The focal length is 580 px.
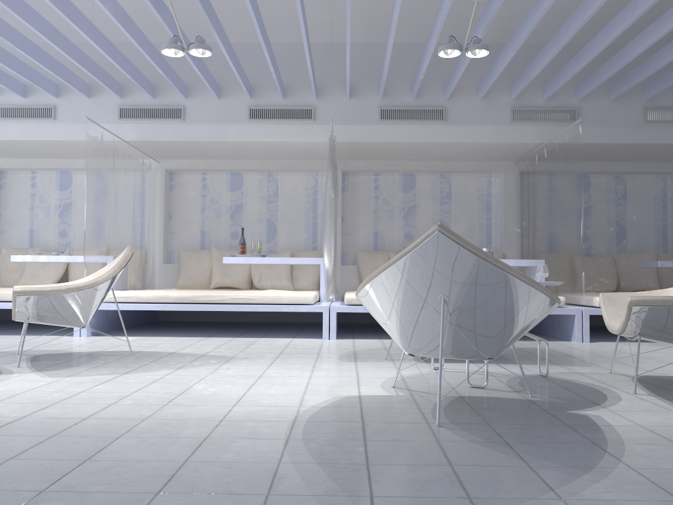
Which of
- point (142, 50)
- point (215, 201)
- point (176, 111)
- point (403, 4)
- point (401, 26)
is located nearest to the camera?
point (142, 50)

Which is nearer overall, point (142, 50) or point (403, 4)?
point (142, 50)

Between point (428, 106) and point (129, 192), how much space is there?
3344mm

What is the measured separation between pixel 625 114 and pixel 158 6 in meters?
4.79

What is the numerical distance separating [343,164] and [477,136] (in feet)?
5.74

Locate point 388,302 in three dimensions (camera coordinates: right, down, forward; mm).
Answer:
(219, 211, 2448)

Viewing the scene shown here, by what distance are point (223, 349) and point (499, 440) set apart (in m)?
2.80

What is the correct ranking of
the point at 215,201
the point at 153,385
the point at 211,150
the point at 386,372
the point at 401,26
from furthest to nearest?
the point at 215,201 > the point at 211,150 > the point at 401,26 > the point at 386,372 > the point at 153,385

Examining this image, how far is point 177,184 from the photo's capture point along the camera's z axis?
745 cm

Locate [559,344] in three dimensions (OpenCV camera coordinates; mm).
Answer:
(1878, 777, 4905)

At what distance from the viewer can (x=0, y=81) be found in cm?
585

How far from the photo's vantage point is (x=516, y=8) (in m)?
5.46

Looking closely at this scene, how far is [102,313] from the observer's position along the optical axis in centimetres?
550

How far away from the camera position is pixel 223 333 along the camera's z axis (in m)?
5.68

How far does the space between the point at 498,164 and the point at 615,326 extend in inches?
173

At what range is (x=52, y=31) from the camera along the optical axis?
15.8ft

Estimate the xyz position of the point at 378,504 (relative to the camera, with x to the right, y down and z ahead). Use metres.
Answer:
(0.10, 0.61, 1.40)

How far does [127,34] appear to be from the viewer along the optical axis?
4.61m

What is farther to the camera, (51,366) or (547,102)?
(547,102)

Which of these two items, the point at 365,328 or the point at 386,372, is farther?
the point at 365,328

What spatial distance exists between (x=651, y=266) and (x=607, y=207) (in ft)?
4.90

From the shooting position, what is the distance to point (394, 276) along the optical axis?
7.74 ft

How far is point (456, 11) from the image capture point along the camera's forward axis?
5.52 m
